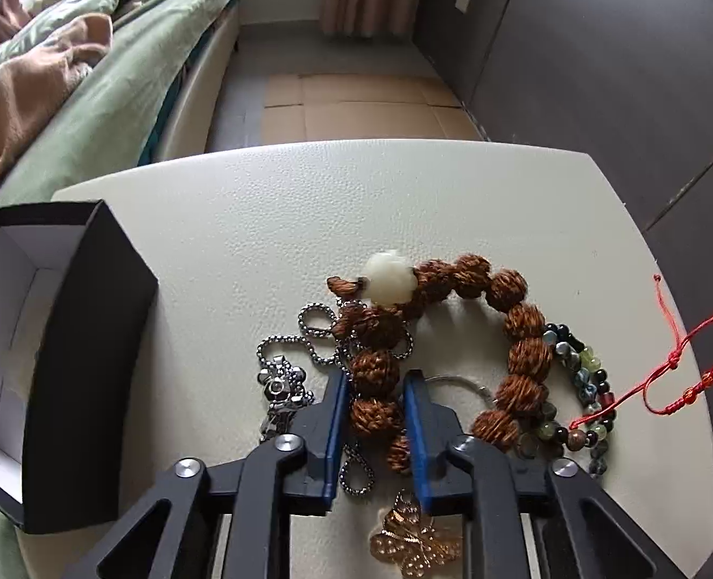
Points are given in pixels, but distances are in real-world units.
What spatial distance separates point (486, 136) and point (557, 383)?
993 mm

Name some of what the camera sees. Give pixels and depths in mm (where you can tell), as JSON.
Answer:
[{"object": "white bead", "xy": [390, 278], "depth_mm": 119}, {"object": "brown bead bracelet", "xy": [479, 329]}, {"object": "bed", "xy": [118, 98]}, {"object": "shiny charm", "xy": [282, 386], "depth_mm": 120}, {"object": "gold butterfly", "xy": [417, 547], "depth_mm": 96}, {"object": "white tabletop", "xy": [274, 222], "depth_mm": 160}]

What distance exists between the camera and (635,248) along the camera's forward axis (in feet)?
0.58

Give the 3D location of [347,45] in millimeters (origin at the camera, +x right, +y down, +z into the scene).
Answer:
(-53, -1087, 1183)

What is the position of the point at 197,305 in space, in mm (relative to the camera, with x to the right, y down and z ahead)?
(-71, 7, 136)

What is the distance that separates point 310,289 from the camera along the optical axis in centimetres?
14.6

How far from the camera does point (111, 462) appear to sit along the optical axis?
92 mm

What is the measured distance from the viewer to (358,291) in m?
0.13

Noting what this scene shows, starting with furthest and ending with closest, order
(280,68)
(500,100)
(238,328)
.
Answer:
(280,68) > (500,100) > (238,328)

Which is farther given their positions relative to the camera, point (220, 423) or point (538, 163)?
point (538, 163)

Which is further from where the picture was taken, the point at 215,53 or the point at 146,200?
the point at 215,53

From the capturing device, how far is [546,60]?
56.7 centimetres

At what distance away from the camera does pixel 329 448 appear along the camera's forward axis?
0.08 metres

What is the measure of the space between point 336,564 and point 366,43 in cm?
166.3

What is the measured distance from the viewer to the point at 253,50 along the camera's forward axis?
3.677 ft

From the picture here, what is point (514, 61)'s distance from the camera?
0.68 m

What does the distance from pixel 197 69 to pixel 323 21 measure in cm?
86.6

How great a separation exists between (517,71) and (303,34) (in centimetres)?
104.9
